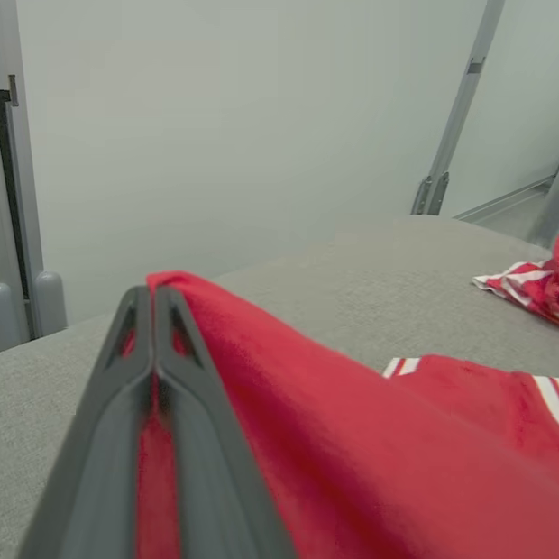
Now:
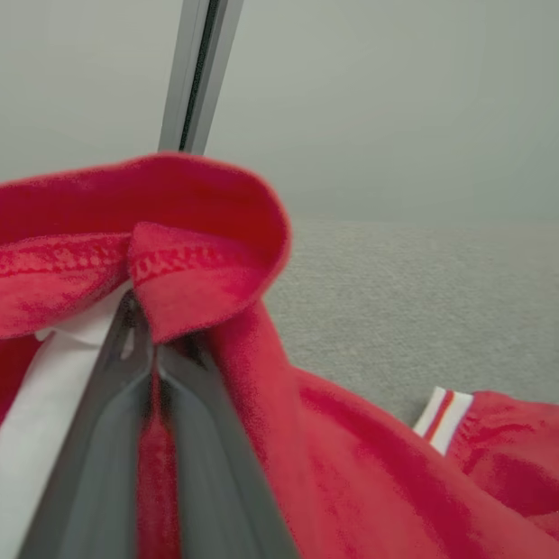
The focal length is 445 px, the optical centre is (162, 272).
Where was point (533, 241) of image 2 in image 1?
[329, 260]
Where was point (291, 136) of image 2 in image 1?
[119, 210]
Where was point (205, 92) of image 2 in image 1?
[21, 197]
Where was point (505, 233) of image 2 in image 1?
[305, 262]
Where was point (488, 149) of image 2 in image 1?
[293, 168]
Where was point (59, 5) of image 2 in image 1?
out of view
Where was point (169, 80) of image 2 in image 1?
out of view
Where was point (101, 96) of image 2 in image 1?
out of view
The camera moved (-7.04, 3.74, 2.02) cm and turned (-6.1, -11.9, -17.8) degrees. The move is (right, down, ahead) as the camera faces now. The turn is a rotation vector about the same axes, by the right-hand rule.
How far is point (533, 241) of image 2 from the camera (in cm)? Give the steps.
In image 1: (329, 260)
Lens distortion: too large to triangulate
Depth by eye ≈ 38.5 cm
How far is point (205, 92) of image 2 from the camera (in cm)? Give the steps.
In image 1: (21, 197)
Lens distortion: small
Without the rotation = (21, 197) rotated by (6.1, 11.9, 17.8) degrees = (150, 126)
Shift in x = 150 - 205 = -55 px
Pixels from centre = 150 - 162 = -12 px
Depth = (focal length · move right - pixels from centre · move ahead) / shift = (445 · (-7.04) - (-12) · 2.02) / (-55) = (-3132.8 - (-24.24)) / (-55) = -3108.56 / (-55) = 56.5 cm
